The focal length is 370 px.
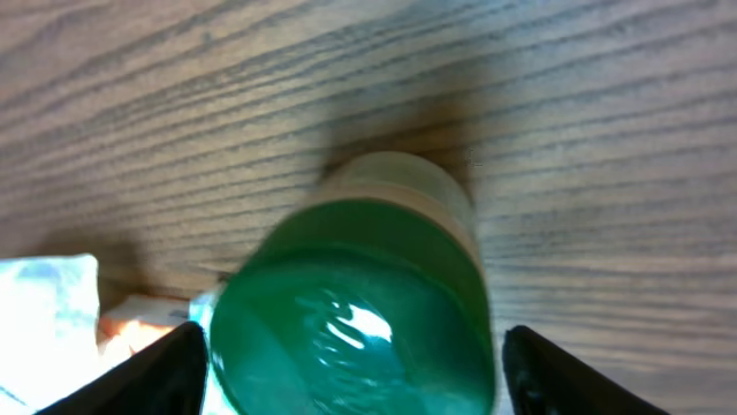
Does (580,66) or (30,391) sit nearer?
(580,66)

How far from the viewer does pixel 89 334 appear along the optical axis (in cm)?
15.7

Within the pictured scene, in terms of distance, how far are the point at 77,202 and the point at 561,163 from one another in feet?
0.738

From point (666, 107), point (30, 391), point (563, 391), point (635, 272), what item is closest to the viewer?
point (563, 391)

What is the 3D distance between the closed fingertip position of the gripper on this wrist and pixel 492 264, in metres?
0.081

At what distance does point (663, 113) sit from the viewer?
12.5cm

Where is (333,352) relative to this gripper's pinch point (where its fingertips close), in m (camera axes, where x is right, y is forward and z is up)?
(-0.006, -0.020, 0.006)

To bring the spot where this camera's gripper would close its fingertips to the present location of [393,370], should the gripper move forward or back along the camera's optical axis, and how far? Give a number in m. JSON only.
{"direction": "back", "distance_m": 0.022}

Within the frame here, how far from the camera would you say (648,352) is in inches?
6.09

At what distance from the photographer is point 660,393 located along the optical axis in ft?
0.525

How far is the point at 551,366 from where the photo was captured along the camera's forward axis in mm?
74

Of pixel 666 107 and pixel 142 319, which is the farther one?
pixel 142 319

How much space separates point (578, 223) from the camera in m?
0.143

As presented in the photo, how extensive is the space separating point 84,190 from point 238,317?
15.9cm

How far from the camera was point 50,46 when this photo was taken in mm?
162

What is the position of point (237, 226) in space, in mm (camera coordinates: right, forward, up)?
(-59, 174, -10)

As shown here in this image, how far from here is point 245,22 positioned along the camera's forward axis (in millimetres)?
142

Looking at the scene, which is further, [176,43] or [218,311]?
[176,43]

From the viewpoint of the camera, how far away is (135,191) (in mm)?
179

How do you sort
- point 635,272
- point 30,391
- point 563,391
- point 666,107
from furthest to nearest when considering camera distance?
point 30,391
point 635,272
point 666,107
point 563,391

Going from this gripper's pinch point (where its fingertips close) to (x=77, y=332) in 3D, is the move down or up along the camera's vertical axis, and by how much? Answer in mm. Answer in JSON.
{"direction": "down", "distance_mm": 19}

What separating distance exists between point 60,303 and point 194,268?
0.176 feet

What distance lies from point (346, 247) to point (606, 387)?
52mm

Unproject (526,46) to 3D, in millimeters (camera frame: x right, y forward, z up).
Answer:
(55, 127, 54)

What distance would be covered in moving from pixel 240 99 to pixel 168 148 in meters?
0.043

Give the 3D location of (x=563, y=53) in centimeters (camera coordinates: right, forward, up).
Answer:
(6.7, 12.5, 5.1)

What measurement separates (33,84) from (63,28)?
33 mm
